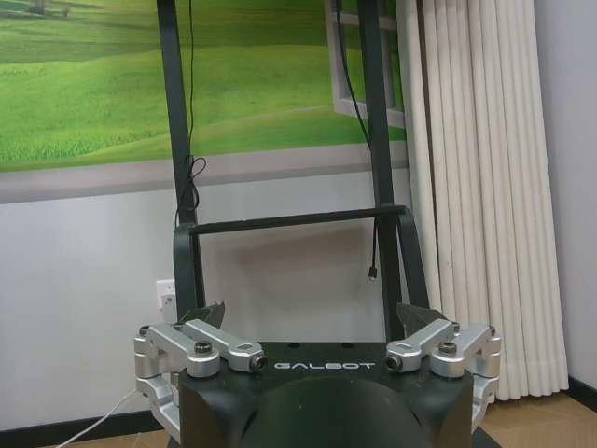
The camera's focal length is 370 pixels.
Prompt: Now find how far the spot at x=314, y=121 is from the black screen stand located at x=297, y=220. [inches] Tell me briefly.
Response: I'd say 16.7 in.

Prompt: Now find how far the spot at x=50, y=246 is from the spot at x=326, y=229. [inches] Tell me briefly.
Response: I'd say 30.8 in.

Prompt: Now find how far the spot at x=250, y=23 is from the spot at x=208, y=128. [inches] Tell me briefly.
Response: I'd say 12.8 in.

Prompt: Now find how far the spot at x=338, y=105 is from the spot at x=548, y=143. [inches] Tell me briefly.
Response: I'd say 23.7 in.

